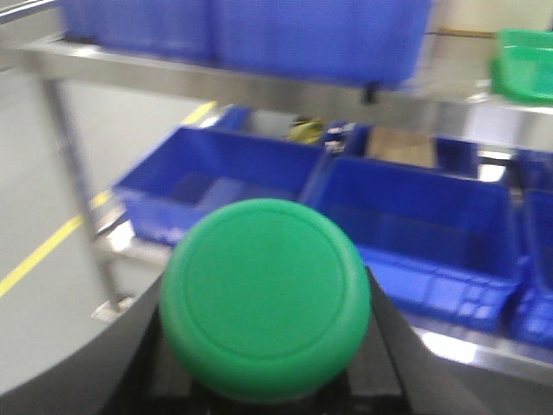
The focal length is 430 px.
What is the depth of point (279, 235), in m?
0.087
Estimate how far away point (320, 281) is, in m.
0.080
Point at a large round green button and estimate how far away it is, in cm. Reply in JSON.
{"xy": [265, 302], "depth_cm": 7.7}
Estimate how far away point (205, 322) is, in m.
0.076
